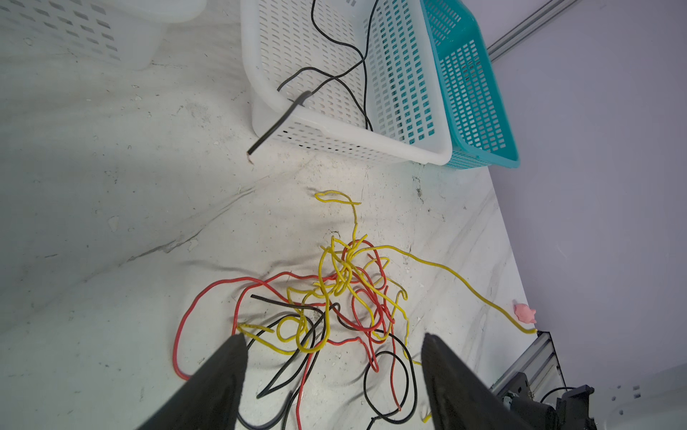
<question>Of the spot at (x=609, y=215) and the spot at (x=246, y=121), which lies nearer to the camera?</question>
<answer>spot at (x=246, y=121)</answer>
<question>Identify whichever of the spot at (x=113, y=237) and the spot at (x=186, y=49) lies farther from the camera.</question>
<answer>spot at (x=186, y=49)</answer>
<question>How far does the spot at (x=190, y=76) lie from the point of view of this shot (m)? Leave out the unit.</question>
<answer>0.246</answer>
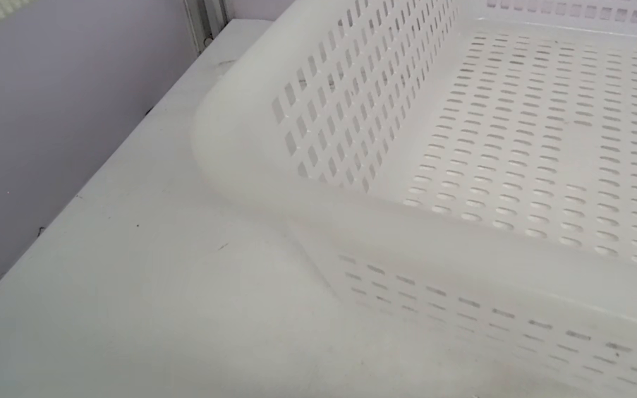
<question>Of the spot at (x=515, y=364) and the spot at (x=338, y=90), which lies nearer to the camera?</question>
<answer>spot at (x=515, y=364)</answer>
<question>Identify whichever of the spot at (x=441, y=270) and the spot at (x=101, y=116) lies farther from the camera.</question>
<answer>spot at (x=101, y=116)</answer>
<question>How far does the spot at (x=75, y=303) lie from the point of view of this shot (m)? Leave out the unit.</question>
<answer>0.245</answer>
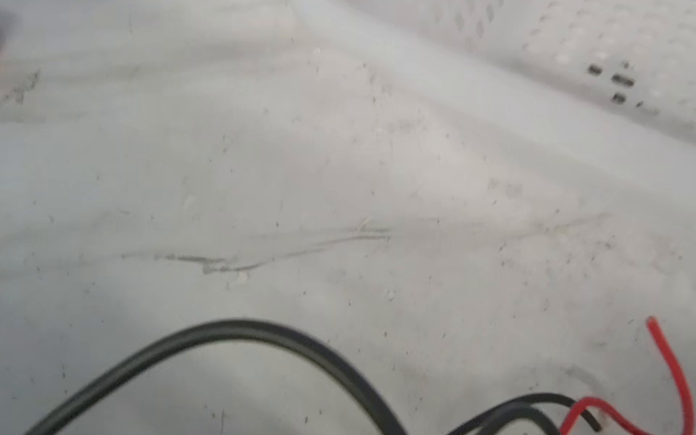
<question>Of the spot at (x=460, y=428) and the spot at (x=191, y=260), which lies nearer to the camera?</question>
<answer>spot at (x=460, y=428)</answer>
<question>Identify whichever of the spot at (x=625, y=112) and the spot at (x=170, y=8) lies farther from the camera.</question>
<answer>spot at (x=170, y=8)</answer>
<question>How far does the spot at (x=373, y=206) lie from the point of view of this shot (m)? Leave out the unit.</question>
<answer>0.238</answer>
